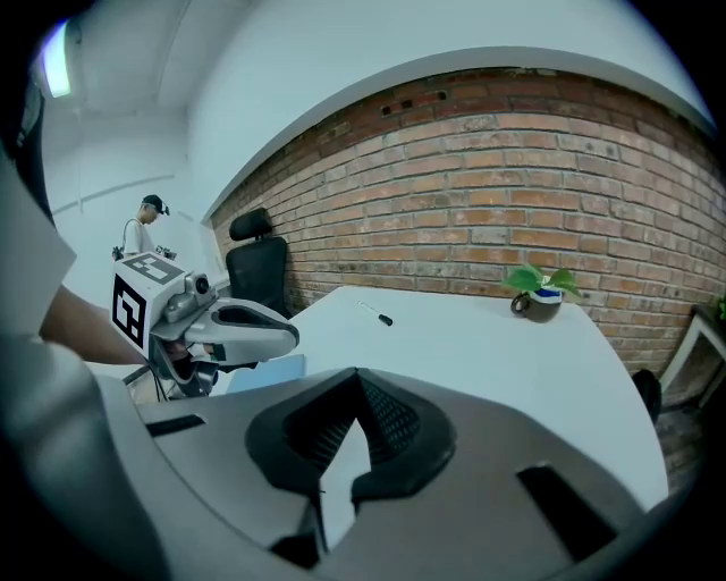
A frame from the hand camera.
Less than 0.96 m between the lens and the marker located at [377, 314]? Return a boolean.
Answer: True
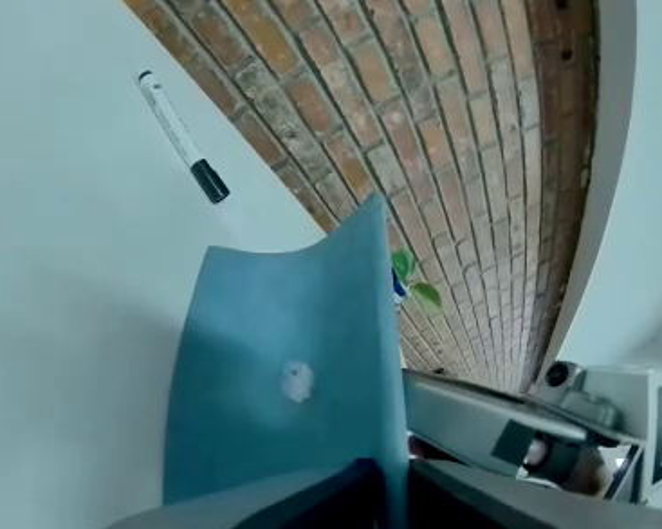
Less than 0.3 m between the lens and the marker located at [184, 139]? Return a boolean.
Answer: True
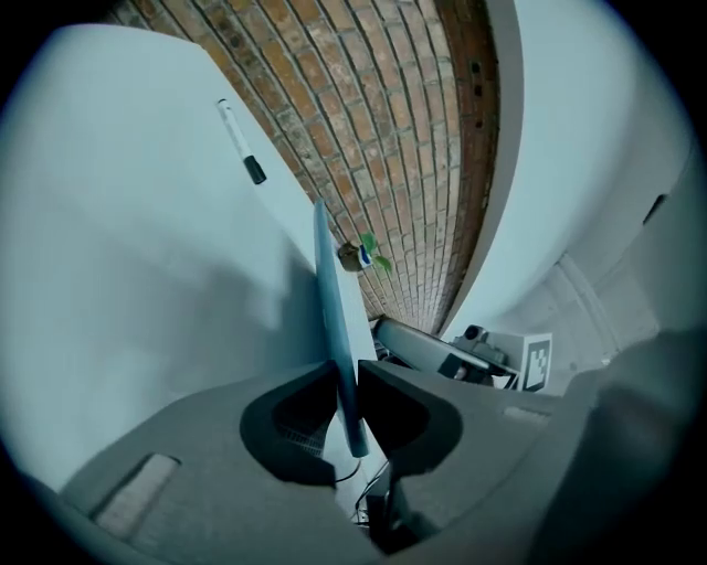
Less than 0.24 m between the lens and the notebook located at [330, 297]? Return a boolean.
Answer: True
